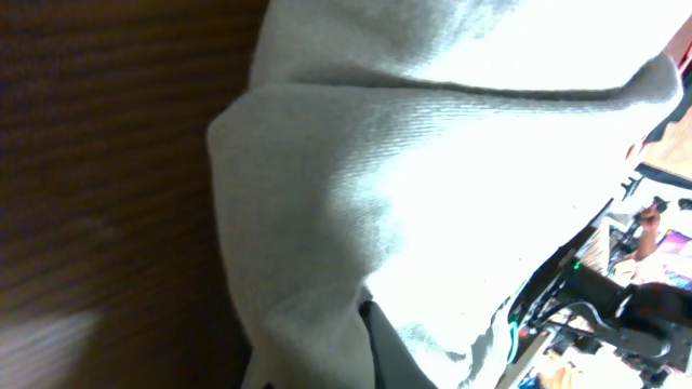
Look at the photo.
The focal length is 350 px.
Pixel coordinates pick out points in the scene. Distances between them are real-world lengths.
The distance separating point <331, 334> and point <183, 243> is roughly 4cm.
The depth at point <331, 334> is 9cm.
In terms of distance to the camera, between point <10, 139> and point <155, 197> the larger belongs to point <155, 197>.
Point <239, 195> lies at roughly 9cm from the camera.
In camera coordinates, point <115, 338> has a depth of 9cm.
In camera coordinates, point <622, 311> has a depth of 41cm.
